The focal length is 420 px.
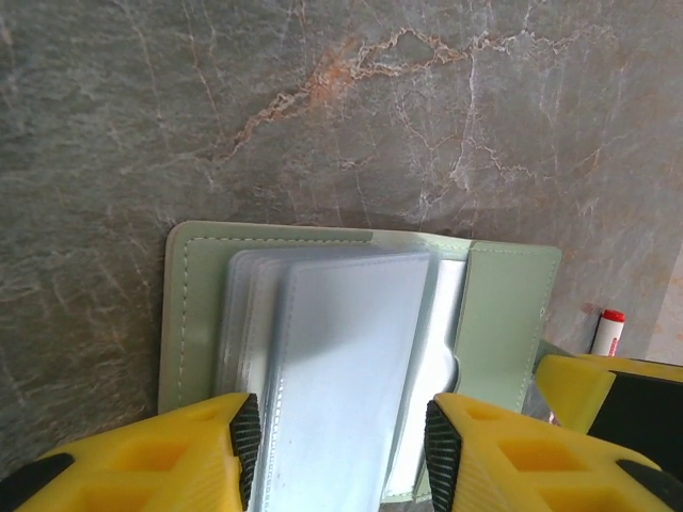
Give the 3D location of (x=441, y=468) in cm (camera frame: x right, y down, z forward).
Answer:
(2.1, 4.2, 8.3)

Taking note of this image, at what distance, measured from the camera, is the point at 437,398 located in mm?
87

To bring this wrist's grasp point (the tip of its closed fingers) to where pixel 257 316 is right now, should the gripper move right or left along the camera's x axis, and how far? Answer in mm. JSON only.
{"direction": "left", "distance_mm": 20}

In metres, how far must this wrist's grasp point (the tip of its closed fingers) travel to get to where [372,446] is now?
0.052

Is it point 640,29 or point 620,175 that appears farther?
point 620,175

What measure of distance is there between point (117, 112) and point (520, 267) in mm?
144

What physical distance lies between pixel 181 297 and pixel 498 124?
0.129m

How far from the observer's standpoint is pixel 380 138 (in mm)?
117

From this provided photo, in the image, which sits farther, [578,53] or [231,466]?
[578,53]

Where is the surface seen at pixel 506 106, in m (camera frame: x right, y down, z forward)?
(0.064, -0.057, 0.157)

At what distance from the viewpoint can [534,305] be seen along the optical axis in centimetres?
17.2

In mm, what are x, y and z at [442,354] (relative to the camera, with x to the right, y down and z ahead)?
(38, 35, 150)

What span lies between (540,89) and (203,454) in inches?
7.05

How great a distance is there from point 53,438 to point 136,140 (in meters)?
0.059

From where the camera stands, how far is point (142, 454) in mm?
71

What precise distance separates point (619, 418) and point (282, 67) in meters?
0.176

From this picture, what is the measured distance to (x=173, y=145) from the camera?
3.18 inches

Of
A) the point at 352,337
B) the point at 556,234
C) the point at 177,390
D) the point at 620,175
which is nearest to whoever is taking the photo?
the point at 177,390

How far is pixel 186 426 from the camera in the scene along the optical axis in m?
0.074

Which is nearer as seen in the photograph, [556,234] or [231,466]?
[231,466]

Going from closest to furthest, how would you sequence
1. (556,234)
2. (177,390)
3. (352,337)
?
(177,390) < (352,337) < (556,234)

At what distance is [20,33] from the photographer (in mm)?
62

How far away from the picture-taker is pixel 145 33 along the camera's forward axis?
73 mm

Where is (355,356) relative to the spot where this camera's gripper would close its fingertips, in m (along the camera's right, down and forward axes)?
(0.004, -0.006, 0.026)

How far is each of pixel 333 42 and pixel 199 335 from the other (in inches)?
2.96

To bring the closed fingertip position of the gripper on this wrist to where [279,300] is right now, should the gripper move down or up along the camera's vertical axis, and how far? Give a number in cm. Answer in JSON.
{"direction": "up", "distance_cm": 2.4}

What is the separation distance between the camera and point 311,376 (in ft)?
0.362
